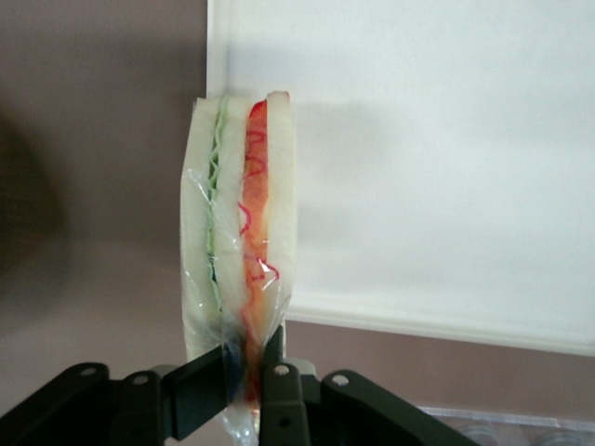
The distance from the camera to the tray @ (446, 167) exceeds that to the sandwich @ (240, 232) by 3.9 inches.
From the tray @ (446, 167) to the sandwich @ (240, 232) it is 6.7 inches.
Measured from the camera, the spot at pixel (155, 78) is 9.2 inches away.
